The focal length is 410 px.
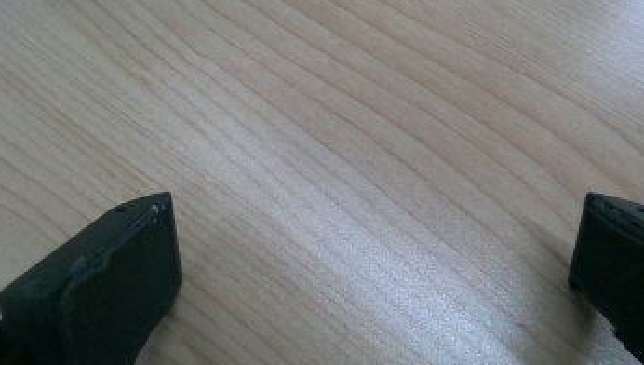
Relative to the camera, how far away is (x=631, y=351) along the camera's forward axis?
0.068 metres

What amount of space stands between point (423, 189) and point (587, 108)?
5.7 cm

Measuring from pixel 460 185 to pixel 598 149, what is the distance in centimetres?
4.2

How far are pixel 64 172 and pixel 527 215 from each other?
125 millimetres

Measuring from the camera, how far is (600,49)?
0.414 ft

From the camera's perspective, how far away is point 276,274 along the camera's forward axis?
9.9 centimetres

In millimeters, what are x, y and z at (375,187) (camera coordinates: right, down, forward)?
(14, 1, 108)

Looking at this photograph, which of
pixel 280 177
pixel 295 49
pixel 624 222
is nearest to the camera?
pixel 624 222

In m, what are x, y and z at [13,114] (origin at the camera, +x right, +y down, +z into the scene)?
(-0.092, -0.020, 0.124)

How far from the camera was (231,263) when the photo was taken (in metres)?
0.100

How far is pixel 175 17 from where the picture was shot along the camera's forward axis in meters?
0.139

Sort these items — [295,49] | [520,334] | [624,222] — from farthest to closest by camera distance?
[295,49] → [520,334] → [624,222]

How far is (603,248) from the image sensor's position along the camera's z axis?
2.86 inches

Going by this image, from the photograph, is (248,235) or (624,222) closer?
(624,222)

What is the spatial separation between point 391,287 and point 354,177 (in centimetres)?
3.1

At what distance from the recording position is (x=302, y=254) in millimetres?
101

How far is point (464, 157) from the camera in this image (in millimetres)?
111

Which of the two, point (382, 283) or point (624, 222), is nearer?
point (624, 222)

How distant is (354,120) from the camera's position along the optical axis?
0.118 meters

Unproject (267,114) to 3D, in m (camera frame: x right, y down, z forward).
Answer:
(-0.016, -0.020, 0.120)

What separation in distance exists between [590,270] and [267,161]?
8.0cm

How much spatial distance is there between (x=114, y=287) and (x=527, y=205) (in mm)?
95
